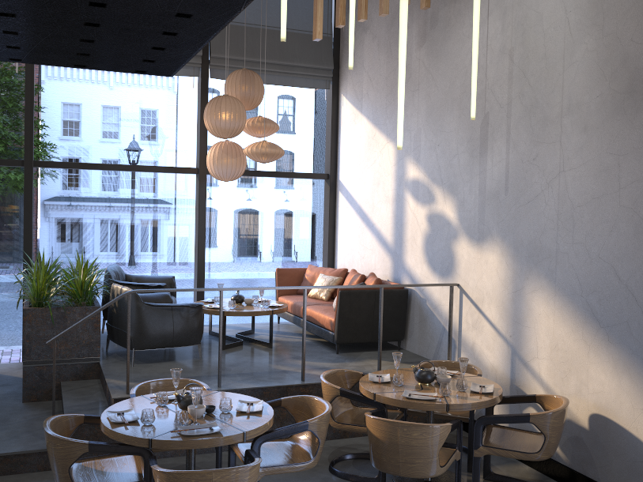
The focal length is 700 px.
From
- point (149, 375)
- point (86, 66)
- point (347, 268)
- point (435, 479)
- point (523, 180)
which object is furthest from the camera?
point (347, 268)

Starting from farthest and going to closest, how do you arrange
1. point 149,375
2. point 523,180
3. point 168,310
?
point 168,310 > point 149,375 > point 523,180

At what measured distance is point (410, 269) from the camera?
306 inches

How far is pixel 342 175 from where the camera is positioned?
9.54 metres

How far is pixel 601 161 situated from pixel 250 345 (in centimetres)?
432

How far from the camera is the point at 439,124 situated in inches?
284

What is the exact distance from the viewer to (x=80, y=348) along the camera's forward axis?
6840 millimetres

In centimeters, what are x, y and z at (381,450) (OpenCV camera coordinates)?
(39, 136, 456)

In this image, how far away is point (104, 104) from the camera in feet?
81.4

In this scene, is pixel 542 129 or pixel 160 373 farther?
pixel 160 373

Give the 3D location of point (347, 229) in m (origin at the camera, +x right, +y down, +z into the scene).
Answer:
(0.35, -0.15, 9.36)

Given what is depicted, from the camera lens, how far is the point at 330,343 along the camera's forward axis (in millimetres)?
8109

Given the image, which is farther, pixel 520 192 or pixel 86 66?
pixel 520 192

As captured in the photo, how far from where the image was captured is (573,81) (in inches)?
212

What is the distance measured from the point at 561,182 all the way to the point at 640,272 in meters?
1.04

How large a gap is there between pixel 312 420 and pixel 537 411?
2.21 meters

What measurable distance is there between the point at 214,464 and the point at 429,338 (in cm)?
272

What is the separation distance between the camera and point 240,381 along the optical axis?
246 inches

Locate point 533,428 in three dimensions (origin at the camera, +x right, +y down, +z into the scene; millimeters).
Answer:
(1753, 1553, 5808)

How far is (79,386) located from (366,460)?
279 centimetres

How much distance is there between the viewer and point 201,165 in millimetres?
9012

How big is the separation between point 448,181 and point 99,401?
12.8 ft

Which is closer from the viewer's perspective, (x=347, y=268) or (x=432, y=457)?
(x=432, y=457)
